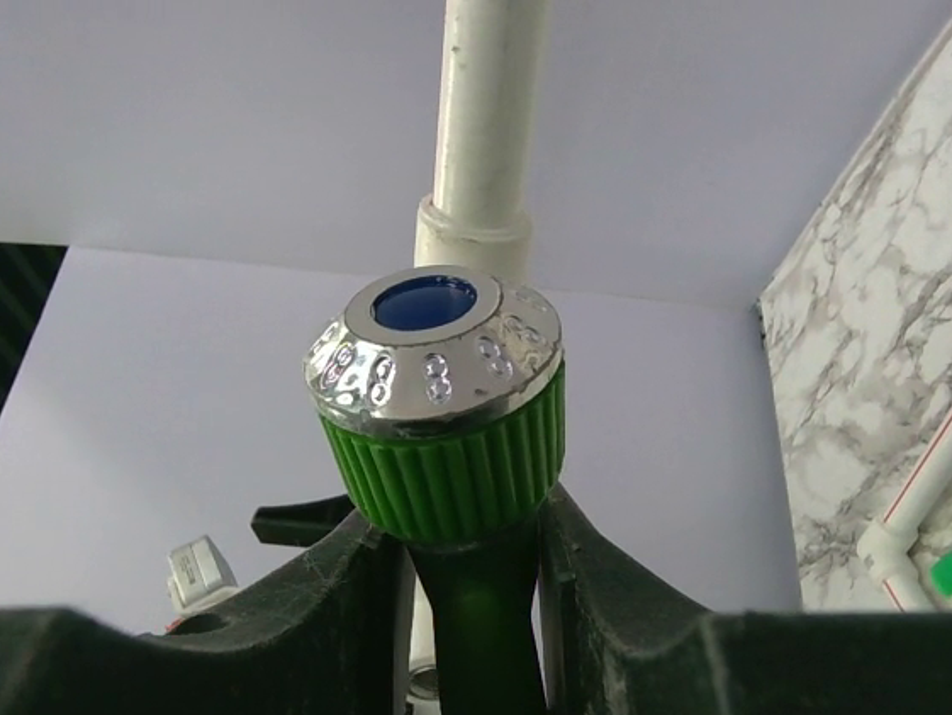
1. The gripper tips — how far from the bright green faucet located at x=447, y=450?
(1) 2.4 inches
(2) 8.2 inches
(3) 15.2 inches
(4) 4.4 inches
(1) 2.4 inches
